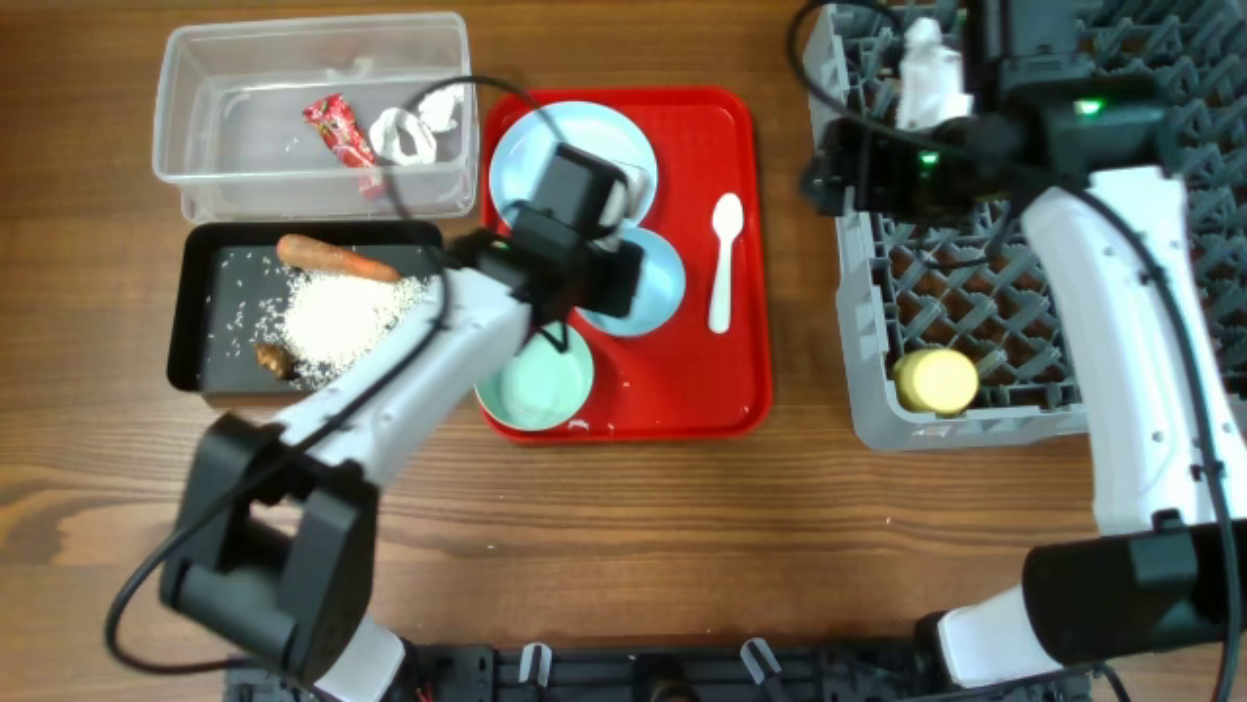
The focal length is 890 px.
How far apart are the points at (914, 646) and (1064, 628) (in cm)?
26.0
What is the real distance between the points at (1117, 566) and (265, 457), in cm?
41.9
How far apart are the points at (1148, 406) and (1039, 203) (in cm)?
11.8
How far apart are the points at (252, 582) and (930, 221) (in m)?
0.500
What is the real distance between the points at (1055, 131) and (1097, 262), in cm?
7.1
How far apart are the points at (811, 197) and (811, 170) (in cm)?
2.7
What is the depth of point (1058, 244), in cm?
46.0
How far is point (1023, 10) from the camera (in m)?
0.508
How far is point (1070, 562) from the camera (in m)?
0.449
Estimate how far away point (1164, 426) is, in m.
0.415
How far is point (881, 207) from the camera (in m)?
0.621
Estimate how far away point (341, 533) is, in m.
0.424
